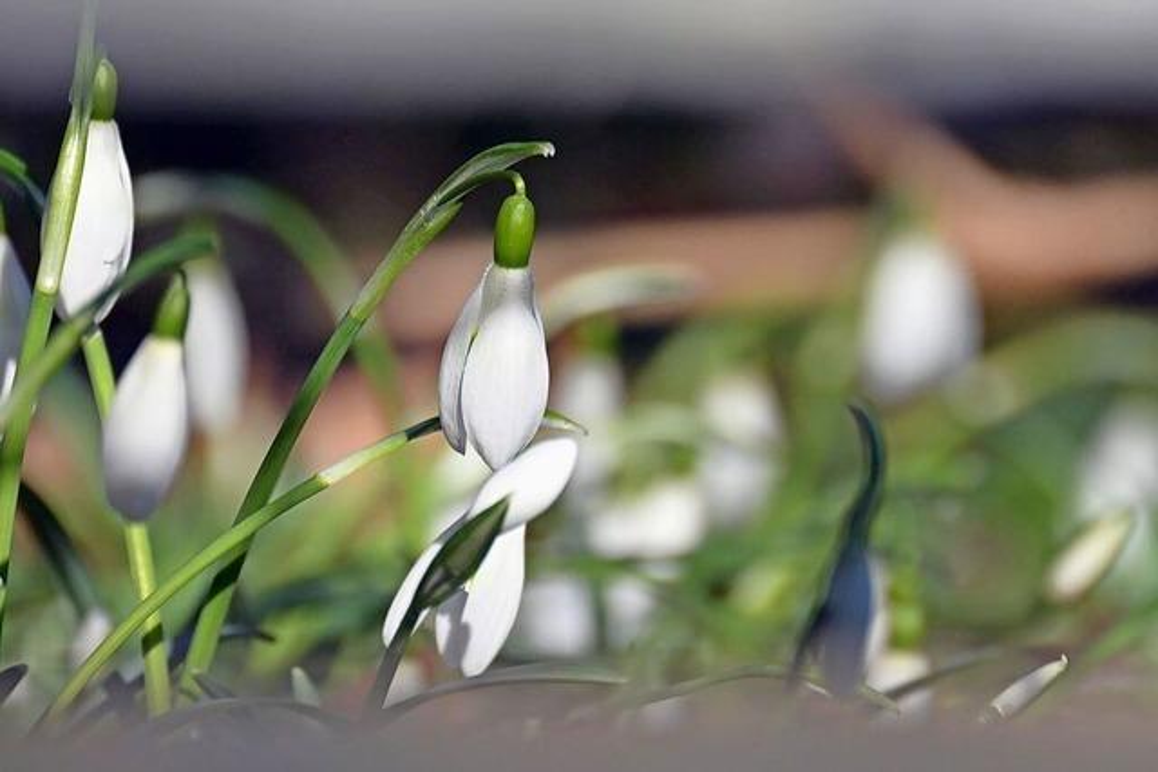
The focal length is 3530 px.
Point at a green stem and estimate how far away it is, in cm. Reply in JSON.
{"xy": [328, 366], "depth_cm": 30.6}
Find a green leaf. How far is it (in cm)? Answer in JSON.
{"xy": [58, 550], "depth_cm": 34.7}
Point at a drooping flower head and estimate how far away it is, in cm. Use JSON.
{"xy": [496, 351], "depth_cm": 30.4}
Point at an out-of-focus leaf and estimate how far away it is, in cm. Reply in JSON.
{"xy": [511, 682], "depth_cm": 31.3}
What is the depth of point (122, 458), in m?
0.309
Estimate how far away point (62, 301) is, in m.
0.313
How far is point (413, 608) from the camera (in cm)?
30.4
